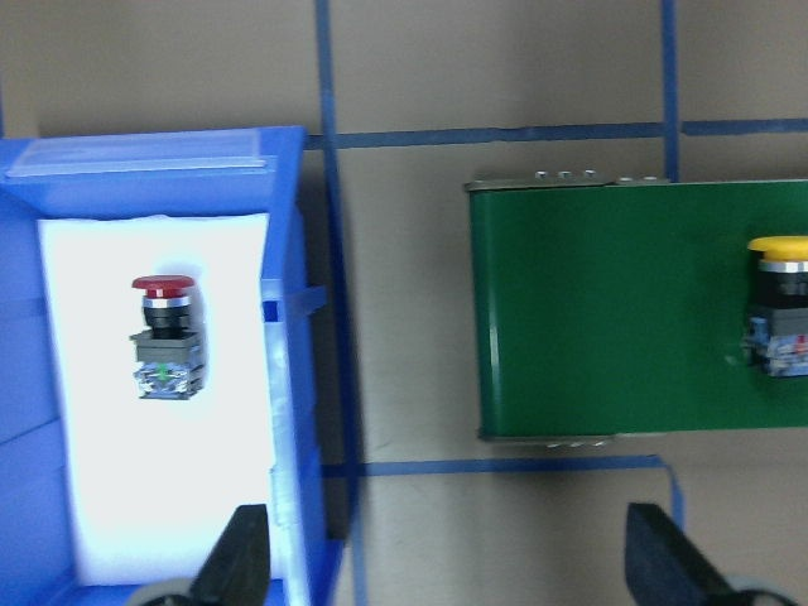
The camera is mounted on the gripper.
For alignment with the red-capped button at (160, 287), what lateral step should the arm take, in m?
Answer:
0.166 m to the left
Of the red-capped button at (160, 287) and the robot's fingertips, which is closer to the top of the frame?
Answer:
The red-capped button at (160, 287)
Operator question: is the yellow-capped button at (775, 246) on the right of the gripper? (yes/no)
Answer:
Yes
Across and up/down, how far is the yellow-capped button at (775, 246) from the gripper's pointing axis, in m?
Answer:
0.201 m to the right, 0.071 m up
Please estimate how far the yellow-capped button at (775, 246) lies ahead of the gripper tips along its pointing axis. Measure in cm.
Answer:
19.1 cm
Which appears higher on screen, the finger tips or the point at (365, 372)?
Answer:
The point at (365, 372)
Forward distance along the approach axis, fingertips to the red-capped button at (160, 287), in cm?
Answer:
20.7 cm
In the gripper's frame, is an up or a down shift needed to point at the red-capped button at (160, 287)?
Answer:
Up
